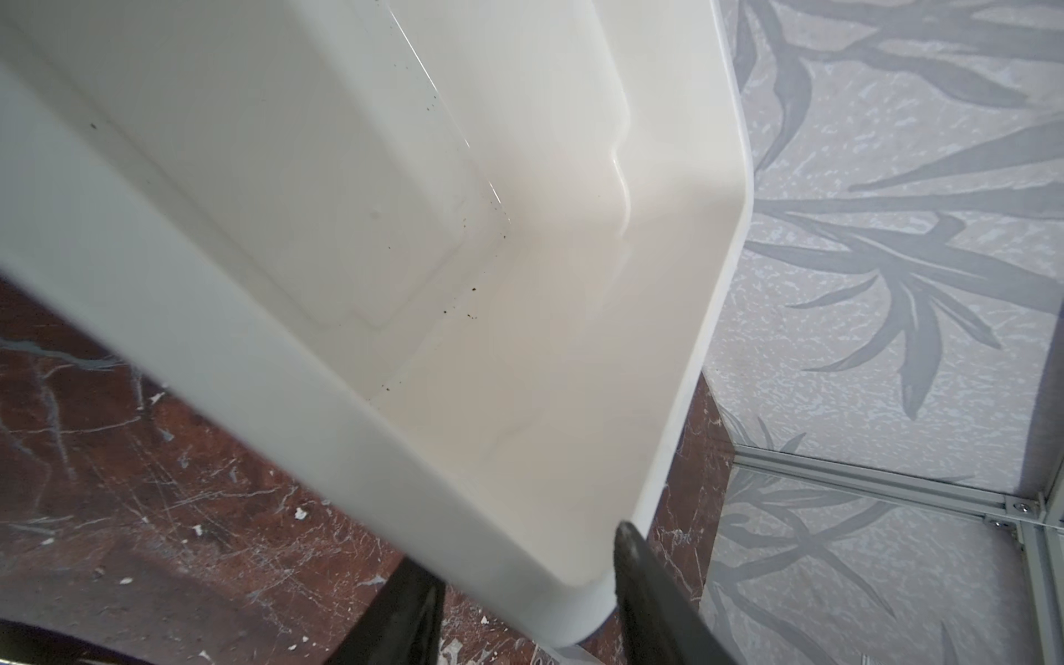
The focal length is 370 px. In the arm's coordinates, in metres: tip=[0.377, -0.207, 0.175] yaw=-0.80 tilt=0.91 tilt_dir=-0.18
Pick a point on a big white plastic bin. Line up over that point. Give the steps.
Big white plastic bin: at (397, 220)
Going straight down, the gripper lands at: (311, 434)
Gap right in the picture: about 0.047 m
Gap up in the picture: about 0.119 m
Picture right, in the arm's axes = (cos(yaw), sin(yaw)) = (cos(-0.80), sin(-0.80)) = (0.697, -0.717)
Picture up, in the arm's axes = (-sin(yaw), cos(yaw)) = (0.717, 0.697)
Move = gap right * picture right + gap up * picture up = 0.047 * (0.697, -0.717) + 0.119 * (0.717, 0.697) = (0.118, 0.049) m
Goal = tip + move = (0.377, -0.207) + (0.118, 0.049) = (0.495, -0.158) m
Length of the move = sqrt(0.118^2 + 0.049^2) = 0.128 m
Lined up before moving (within 0.02 m)? 0.128 >= 0.02, so no
